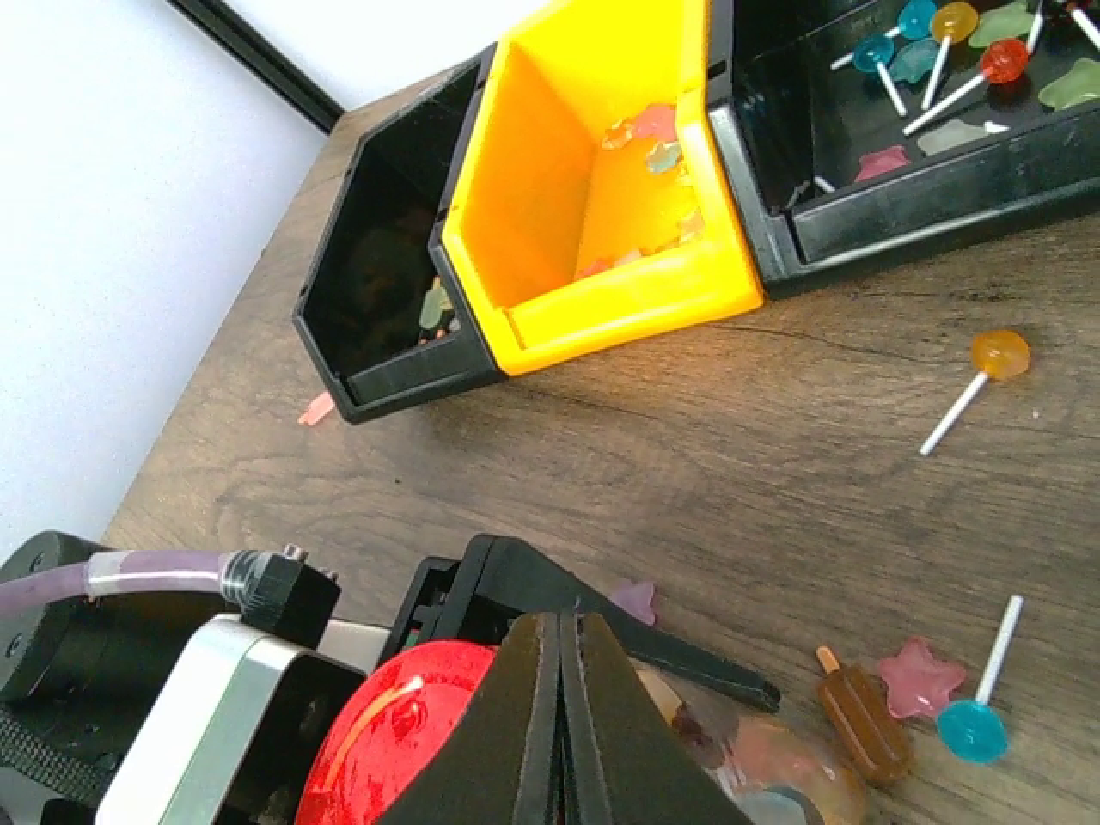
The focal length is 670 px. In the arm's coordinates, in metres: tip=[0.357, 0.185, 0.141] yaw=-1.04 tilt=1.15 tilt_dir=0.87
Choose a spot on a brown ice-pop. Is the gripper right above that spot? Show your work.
Brown ice-pop: pixel (877, 743)
Spot straight below the gripper: (841, 753)
Offset right in the picture ≈ 0.010 m
Offset up in the picture ≈ 0.001 m
Picture right, in the arm's axes = (cos(yaw), sin(yaw)) = (cos(-1.04), sin(-1.04)) = (0.506, -0.862)
Picture up, in the arm's axes = (-sin(yaw), cos(yaw)) = (0.862, 0.506)
Move = offset right × picture right + offset up × picture up = 0.010 × (0.506, -0.862) + 0.001 × (0.862, 0.506) = (0.006, -0.008) m
New position = tip + move = (0.357, 0.185) + (0.006, -0.008) = (0.363, 0.177) m
Length of the move = √(0.006² + (-0.008)²) = 0.010 m
Lined up (within 0.02 m)? 0.010 < 0.02, so yes
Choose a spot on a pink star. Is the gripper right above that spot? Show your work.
Pink star: pixel (918, 679)
Spot straight below the gripper: (841, 753)
Offset right in the picture ≈ 0.024 m
Offset up in the picture ≈ 0.016 m
Picture right, in the arm's axes = (cos(yaw), sin(yaw)) = (cos(-1.04), sin(-1.04)) = (0.506, -0.862)
Picture up, in the arm's axes = (-sin(yaw), cos(yaw)) = (0.862, 0.506)
Move = offset right × picture right + offset up × picture up = 0.024 × (0.506, -0.862) + 0.016 × (0.862, 0.506) = (0.026, -0.013) m
New position = tip + move = (0.357, 0.185) + (0.026, -0.013) = (0.383, 0.172) m
Length of the move = √(0.026² + (-0.013)²) = 0.029 m
Lined up (within 0.02 m)? 0.029 ≥ 0.02, so no
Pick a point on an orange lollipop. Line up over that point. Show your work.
Orange lollipop: pixel (999, 353)
Spot straight below the gripper: (841, 753)
Offset right in the picture ≈ 0.070 m
Offset up in the picture ≈ 0.098 m
Picture right, in the arm's axes = (cos(yaw), sin(yaw)) = (cos(-1.04), sin(-1.04)) = (0.506, -0.862)
Picture up, in the arm's axes = (-sin(yaw), cos(yaw)) = (0.862, 0.506)
Move = offset right × picture right + offset up × picture up = 0.070 × (0.506, -0.862) + 0.098 × (0.862, 0.506) = (0.120, -0.011) m
New position = tip + move = (0.357, 0.185) + (0.120, -0.011) = (0.477, 0.174) m
Length of the move = √(0.120² + (-0.011)²) = 0.121 m
Lined up before moving (within 0.02 m)? 0.121 ≥ 0.02, so no
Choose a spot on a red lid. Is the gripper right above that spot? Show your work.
Red lid: pixel (406, 708)
Spot straight below the gripper: (841, 753)
Offset right in the picture ≈ -0.033 m
Offset up in the picture ≈ -0.004 m
Picture right, in the arm's axes = (cos(yaw), sin(yaw)) = (cos(-1.04), sin(-1.04)) = (0.506, -0.862)
Picture up, in the arm's axes = (-sin(yaw), cos(yaw)) = (0.862, 0.506)
Move = offset right × picture right + offset up × picture up = -0.033 × (0.506, -0.862) + (-0.004) × (0.862, 0.506) = (-0.020, 0.026) m
New position = tip + move = (0.357, 0.185) + (-0.020, 0.026) = (0.337, 0.211) m
Length of the move = √((-0.020)² + 0.026²) = 0.033 m
Lined up (within 0.02 m)? 0.033 ≥ 0.02, so no
